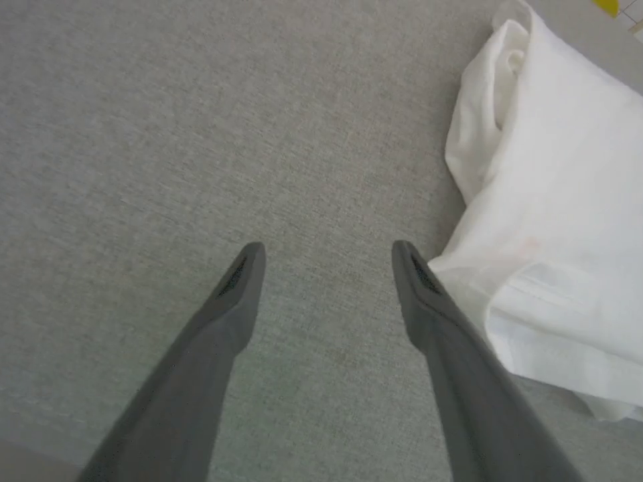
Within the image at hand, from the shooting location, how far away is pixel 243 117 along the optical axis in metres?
0.15

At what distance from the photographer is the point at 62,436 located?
0.11 metres

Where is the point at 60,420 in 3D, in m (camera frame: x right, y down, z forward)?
(-0.089, 0.062, 0.110)

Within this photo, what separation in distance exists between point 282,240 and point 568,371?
162 millimetres

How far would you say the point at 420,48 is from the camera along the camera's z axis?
192 mm

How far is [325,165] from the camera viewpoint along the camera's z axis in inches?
6.20

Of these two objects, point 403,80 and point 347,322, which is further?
point 403,80

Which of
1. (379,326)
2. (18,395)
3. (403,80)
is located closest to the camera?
(18,395)

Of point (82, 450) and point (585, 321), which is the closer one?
point (82, 450)

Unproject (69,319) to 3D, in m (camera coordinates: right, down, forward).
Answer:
(-0.091, 0.029, 0.117)

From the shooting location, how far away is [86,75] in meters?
0.13

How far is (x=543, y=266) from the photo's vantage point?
0.528ft

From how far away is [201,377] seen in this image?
0.07 m

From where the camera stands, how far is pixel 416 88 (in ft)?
0.60

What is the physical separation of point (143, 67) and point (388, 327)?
0.16 m

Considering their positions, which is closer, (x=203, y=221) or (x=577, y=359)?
(x=203, y=221)

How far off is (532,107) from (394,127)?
76 millimetres

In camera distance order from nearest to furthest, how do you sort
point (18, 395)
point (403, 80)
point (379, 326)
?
point (18, 395) → point (379, 326) → point (403, 80)

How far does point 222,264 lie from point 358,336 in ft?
0.23

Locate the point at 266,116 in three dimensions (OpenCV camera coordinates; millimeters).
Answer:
(-26, -59, 154)

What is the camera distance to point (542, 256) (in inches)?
6.44

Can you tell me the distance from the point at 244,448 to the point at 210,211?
0.10 meters

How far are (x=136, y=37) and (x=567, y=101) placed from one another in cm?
22.9
